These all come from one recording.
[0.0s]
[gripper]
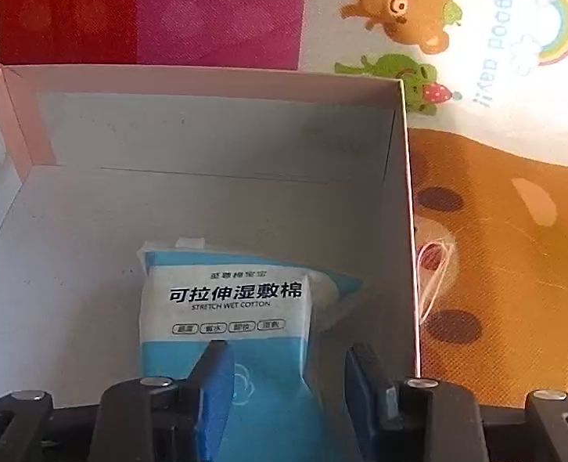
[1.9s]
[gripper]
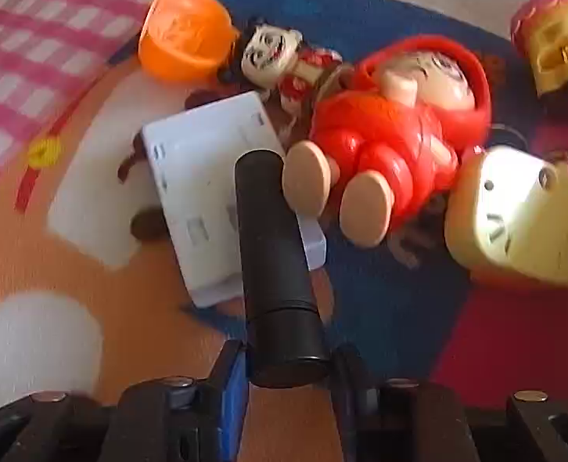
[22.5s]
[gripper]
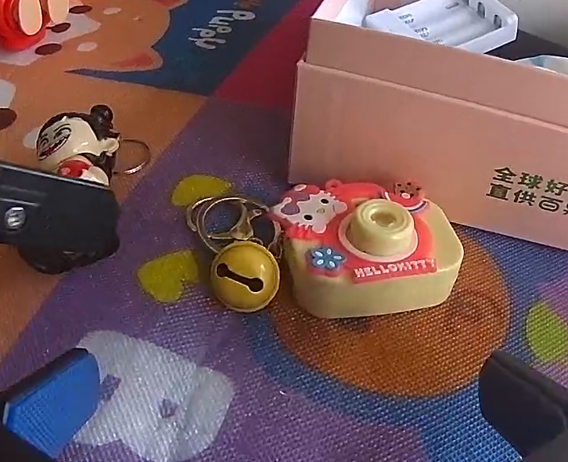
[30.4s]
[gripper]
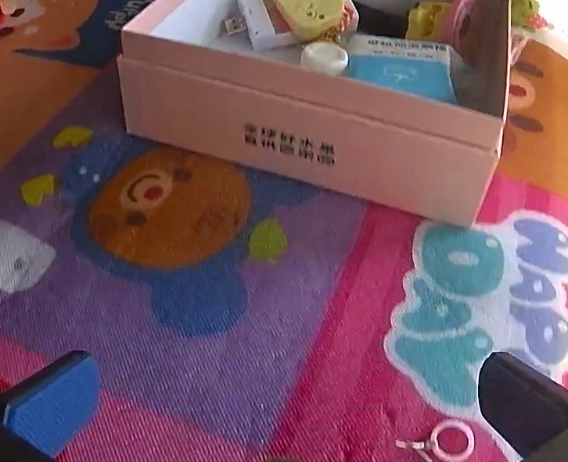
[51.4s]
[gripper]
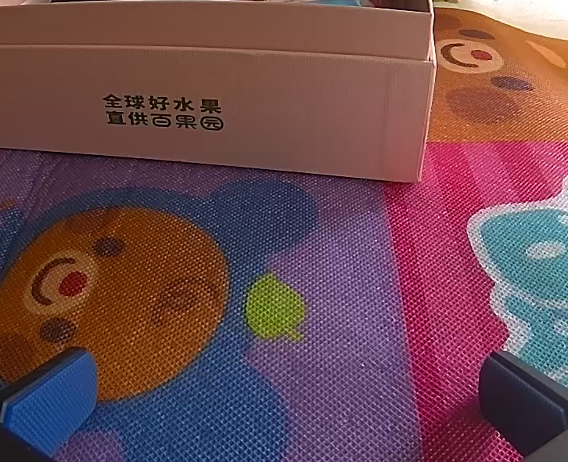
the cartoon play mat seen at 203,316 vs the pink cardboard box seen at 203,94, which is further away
the pink cardboard box

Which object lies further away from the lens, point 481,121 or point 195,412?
point 481,121

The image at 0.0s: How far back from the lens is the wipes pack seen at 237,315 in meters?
0.19 metres

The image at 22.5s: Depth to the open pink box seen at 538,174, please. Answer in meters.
0.19 metres

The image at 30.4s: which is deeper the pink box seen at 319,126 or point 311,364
the pink box seen at 319,126

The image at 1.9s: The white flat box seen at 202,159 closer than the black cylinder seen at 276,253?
no

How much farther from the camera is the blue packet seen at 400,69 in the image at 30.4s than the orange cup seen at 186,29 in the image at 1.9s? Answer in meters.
0.06 metres

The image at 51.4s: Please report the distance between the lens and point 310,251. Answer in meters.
0.20 metres

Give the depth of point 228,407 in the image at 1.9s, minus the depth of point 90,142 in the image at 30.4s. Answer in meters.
-0.22 metres

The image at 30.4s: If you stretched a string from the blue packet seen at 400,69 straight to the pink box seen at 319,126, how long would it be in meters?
0.07 metres

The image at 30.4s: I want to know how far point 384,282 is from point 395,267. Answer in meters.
0.01 metres

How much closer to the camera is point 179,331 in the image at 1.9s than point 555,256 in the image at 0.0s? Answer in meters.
0.10 metres

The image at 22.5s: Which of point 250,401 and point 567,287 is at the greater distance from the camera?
point 567,287

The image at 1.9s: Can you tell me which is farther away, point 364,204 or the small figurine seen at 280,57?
the small figurine seen at 280,57

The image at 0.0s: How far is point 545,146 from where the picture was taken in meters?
0.34 metres

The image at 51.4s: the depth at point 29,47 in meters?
0.21 metres

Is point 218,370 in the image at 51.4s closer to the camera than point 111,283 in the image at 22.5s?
yes

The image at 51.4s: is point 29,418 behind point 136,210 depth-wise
no

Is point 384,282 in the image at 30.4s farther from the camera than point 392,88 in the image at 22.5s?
yes

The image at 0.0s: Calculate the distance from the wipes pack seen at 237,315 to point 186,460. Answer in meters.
0.10 metres

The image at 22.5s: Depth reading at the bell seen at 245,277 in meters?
0.17 metres

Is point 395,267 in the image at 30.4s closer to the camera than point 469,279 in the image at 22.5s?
no

